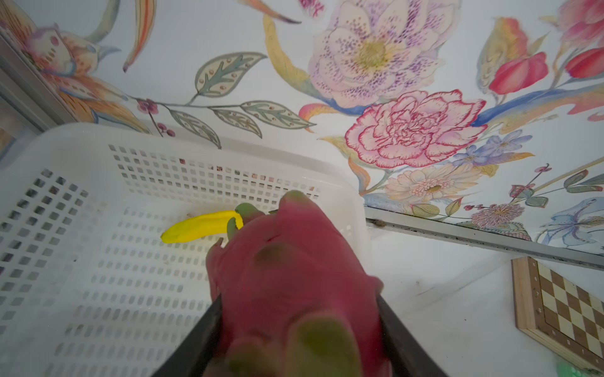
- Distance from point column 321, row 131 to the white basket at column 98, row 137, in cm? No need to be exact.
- It's about 24 cm.
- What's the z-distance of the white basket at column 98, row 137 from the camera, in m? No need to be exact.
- Estimated at 0.22 m.
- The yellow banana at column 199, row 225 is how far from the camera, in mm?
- Somewhere near 269 mm.
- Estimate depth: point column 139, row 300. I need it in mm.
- Roughly 245 mm from the viewpoint.
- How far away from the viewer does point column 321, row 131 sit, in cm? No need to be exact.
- Around 27 cm.
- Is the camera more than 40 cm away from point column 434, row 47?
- no
